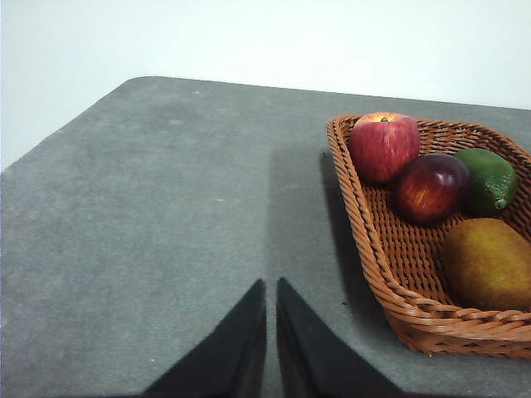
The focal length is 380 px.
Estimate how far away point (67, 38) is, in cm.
66.9
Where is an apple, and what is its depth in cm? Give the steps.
Position in the image: (383, 145)
Edge pixels: (384, 113), (384, 182)
Size in pixels = 182 - 113 = 69 px
Real size ~ 7.1 cm
Depth = focal length * real size / size in pixels = 380 * 7.1 / 69 = 39.1 cm
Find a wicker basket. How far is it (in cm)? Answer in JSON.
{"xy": [390, 274], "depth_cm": 21.1}
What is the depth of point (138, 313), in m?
0.25
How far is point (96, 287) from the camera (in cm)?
26.8
